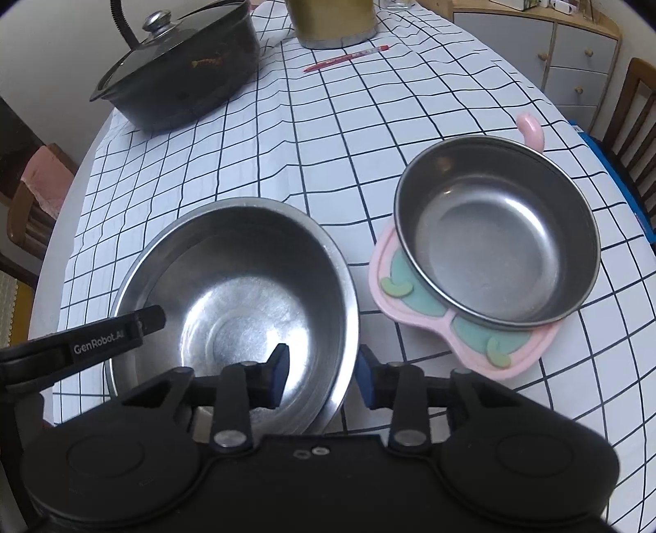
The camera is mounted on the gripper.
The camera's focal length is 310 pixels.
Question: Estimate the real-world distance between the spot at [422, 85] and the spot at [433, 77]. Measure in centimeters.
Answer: I'd say 2.7cm.

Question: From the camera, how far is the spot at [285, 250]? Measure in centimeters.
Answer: 19.9cm or so.

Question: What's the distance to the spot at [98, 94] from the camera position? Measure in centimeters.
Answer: Estimated at 27.1cm.

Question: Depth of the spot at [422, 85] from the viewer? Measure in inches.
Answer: The depth is 11.6in.

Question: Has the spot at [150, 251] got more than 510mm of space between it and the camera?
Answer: nope

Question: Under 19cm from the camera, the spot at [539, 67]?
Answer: nope

